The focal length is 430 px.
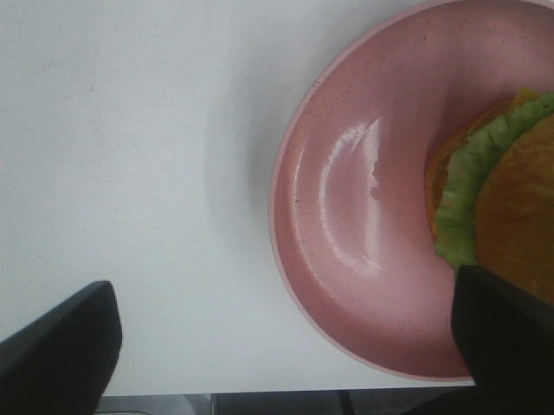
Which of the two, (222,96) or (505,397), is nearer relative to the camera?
(505,397)

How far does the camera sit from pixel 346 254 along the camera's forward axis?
24.9 centimetres

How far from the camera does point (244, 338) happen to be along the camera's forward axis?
0.26 metres

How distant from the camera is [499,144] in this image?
0.19 meters

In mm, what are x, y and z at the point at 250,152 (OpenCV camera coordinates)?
(-15, -21, 234)

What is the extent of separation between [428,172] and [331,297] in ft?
0.29

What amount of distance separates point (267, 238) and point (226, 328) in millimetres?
60

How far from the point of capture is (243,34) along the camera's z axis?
22.1 centimetres

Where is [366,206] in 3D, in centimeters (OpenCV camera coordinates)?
(5.0, 0.8, 24.4)

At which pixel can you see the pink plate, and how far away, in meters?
(346, 217), 0.245 meters

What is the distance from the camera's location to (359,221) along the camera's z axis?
0.25 meters

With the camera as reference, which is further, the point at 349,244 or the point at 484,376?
the point at 349,244

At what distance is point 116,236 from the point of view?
0.24 m

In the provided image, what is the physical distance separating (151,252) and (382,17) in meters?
0.18

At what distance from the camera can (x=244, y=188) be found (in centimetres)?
23.7

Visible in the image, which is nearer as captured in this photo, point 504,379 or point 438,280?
point 504,379

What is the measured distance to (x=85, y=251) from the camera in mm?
237

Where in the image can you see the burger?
[511,199]

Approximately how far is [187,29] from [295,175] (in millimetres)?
93
